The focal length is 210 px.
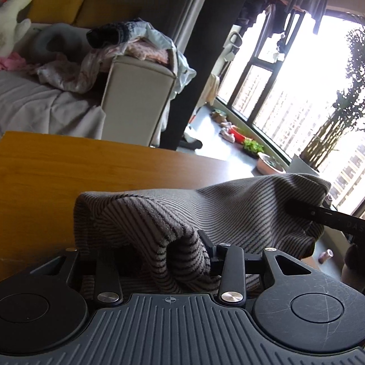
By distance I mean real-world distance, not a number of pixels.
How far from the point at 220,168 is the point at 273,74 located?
2.838 m

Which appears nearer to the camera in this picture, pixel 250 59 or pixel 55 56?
pixel 55 56

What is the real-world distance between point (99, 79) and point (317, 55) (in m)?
2.616

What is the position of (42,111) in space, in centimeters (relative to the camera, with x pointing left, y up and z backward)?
(50.5, 26.2, -61.4)

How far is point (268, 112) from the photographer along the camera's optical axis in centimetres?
272.4

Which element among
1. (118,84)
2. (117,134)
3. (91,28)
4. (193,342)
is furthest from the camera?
(91,28)

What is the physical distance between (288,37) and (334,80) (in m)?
1.025

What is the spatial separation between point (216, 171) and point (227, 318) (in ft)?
1.470

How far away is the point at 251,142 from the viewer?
2.479 metres

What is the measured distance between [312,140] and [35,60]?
2224 millimetres

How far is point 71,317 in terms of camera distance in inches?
1.79

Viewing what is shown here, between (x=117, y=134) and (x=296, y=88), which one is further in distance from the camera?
(x=296, y=88)

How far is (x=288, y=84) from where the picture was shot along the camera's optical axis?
93.35 inches

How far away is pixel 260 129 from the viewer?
2.856m

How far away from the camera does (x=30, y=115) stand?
0.596 meters

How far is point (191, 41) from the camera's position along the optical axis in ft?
3.424

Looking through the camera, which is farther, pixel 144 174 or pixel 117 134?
pixel 117 134

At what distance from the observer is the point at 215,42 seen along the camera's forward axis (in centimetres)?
110.9

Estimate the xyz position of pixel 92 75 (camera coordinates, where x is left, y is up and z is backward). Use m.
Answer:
(0.342, 0.417, -0.679)

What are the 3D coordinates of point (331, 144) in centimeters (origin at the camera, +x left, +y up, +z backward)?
(-135.1, 34.6, -151.7)

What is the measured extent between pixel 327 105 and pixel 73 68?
7.799ft

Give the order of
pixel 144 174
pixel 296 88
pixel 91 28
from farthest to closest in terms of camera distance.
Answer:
pixel 296 88 > pixel 91 28 > pixel 144 174

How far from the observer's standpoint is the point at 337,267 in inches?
52.40
